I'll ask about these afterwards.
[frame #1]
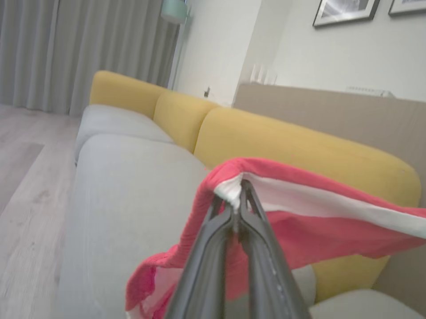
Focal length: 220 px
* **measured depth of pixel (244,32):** 172 cm.
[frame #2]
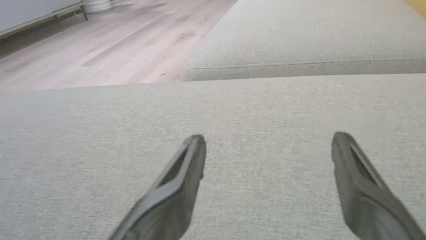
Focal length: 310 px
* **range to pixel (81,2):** 302 cm.
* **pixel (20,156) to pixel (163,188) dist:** 30 cm.
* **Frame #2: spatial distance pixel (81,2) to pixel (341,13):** 287 cm.
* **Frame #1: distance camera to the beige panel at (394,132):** 73 cm.
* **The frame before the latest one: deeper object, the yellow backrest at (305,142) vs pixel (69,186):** Pixel (69,186).
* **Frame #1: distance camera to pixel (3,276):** 67 cm.
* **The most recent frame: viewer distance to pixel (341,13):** 69 cm.
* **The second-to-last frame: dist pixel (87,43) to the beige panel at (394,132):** 335 cm.
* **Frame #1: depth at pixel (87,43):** 284 cm.
